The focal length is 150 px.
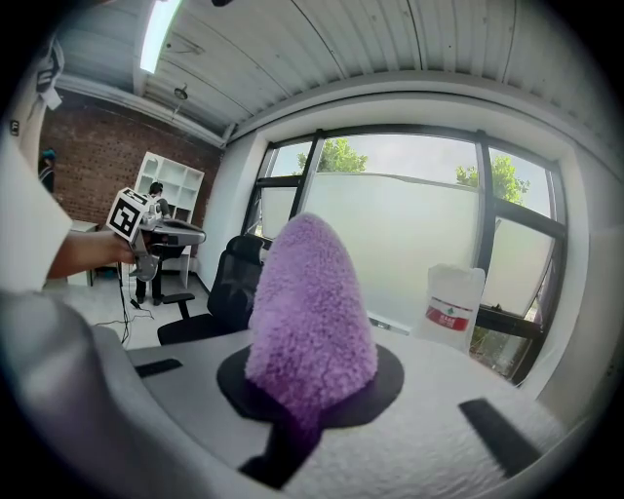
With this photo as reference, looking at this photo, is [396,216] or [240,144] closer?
[396,216]

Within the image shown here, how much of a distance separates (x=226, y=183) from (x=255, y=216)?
2.578 feet

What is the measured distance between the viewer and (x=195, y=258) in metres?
2.463

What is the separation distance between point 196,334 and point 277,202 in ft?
5.740

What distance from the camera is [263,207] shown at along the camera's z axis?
83.99 inches

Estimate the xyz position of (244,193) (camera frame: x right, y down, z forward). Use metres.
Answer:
(-1.052, -0.756, 2.015)

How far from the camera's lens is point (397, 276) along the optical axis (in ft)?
3.538

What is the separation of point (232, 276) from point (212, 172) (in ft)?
8.492

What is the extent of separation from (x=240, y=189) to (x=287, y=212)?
2.747 ft

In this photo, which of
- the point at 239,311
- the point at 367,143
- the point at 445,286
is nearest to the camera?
the point at 445,286

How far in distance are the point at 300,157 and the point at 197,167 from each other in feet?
6.644

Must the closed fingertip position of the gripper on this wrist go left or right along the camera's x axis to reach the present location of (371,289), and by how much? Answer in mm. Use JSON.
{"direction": "right", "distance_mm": 500}

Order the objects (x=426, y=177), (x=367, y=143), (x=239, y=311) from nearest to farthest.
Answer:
(x=239, y=311)
(x=426, y=177)
(x=367, y=143)

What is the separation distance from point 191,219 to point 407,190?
3352 millimetres

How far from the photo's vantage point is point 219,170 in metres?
2.433

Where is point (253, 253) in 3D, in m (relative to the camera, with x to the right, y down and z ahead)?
(-0.426, 0.071, 0.972)

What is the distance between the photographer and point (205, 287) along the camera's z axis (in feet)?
6.863

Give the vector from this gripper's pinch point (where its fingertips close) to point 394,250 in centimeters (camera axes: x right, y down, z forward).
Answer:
(66.7, 0.7, 101.1)

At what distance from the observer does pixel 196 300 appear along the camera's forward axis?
5.687 feet

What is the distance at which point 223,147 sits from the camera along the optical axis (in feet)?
7.496

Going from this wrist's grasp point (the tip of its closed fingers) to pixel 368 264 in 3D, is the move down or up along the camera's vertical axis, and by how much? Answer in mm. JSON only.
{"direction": "down", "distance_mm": 129}

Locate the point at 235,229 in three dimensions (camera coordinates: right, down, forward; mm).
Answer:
(-1184, -213, 2038)

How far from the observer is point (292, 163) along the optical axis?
194.2 cm

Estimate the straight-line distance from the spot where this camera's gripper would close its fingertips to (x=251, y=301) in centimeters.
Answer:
97.3

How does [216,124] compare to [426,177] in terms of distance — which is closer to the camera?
[426,177]

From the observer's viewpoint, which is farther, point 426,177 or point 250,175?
point 250,175

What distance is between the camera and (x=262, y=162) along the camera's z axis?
209.7 cm
